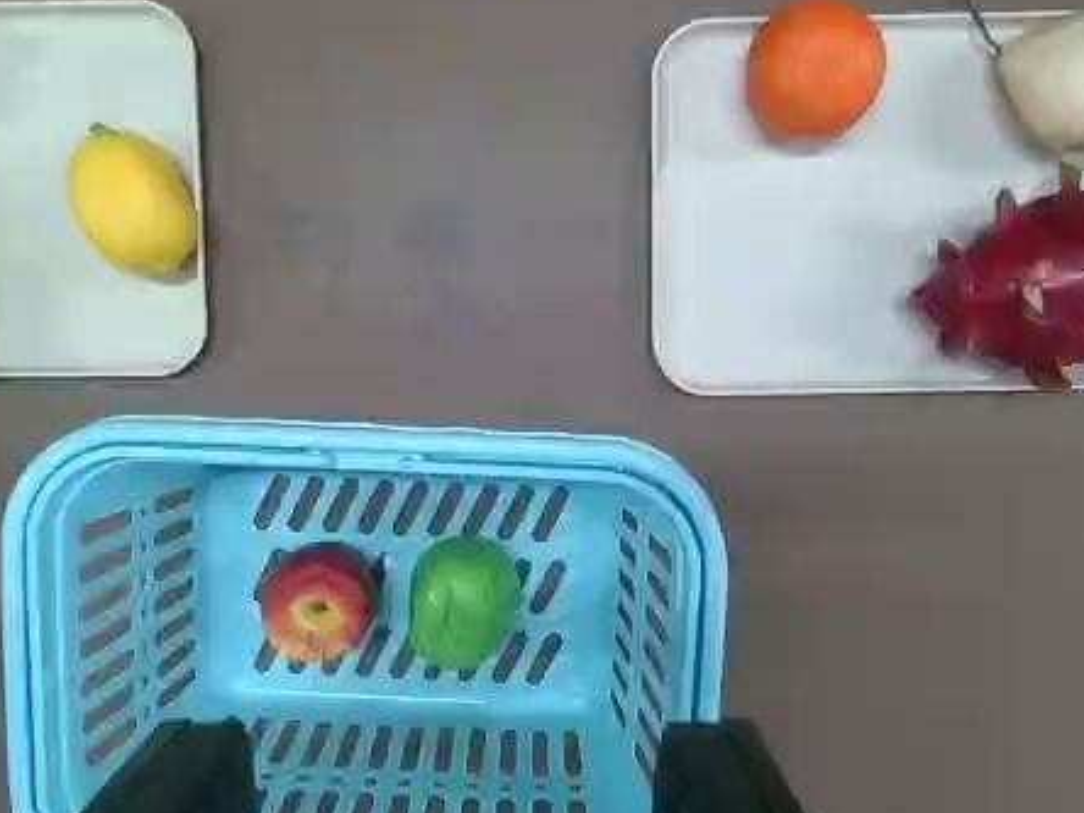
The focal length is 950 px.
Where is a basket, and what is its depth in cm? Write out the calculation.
Location: (675, 584)
Edge pixels: (2, 661), (722, 693)
Apparent size = √((722 - 2)² + (693 - 661)²) = 721 px
Physical size ≈ 32.3 cm
Depth = focal length × physical size / apparent size = 950 × 32.3 / 721 = 42.6 cm
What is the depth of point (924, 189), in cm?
56.6
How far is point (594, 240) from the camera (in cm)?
57.2
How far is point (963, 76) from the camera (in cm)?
55.6
